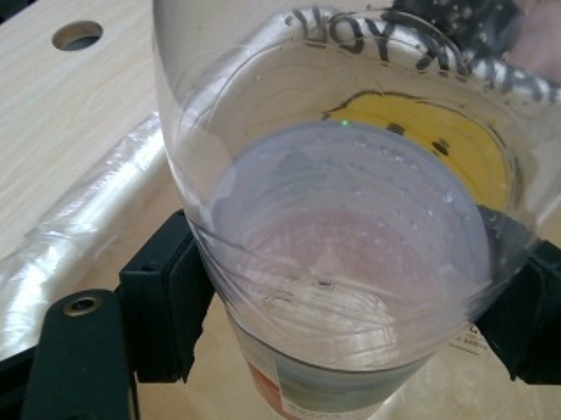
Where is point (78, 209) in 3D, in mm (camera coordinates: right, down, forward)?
(-54, 0, 105)

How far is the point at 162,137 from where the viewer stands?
0.123 metres

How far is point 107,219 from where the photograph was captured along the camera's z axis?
0.110 m

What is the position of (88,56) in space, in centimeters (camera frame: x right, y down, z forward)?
(-18.4, -14.8, 37.6)

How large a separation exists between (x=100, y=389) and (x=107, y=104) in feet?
1.108

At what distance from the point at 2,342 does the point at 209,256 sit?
5.2 cm

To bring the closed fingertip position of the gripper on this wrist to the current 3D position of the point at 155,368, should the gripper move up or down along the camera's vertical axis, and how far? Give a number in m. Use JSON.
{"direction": "down", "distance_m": 0.023}

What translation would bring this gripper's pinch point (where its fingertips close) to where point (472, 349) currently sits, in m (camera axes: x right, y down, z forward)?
(0.091, 0.070, 0.092)

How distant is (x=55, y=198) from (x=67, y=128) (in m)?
0.069

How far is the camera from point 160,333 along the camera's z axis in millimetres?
73

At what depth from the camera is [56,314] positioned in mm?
66

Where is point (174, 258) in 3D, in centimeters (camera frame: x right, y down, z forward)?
(-2.1, 1.0, 7.6)

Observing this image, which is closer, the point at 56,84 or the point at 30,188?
the point at 30,188

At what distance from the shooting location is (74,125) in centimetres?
33.1

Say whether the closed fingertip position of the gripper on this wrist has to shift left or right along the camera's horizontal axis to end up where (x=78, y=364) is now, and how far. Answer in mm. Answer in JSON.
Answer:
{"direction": "left", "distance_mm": 45}

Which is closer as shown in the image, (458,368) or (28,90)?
(458,368)

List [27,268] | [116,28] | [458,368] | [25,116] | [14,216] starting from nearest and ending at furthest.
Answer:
[27,268], [458,368], [14,216], [25,116], [116,28]

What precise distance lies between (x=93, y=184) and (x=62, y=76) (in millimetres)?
318

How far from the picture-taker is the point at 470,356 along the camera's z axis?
0.204 metres

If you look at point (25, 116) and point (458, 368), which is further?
point (25, 116)

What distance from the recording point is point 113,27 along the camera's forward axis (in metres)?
0.398

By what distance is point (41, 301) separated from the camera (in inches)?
3.82

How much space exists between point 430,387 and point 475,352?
3.3 centimetres

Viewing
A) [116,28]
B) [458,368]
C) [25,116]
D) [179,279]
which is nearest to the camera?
[179,279]

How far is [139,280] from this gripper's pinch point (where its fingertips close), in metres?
0.060

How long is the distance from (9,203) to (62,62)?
15.9 cm

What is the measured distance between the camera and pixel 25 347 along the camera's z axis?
9.1 cm
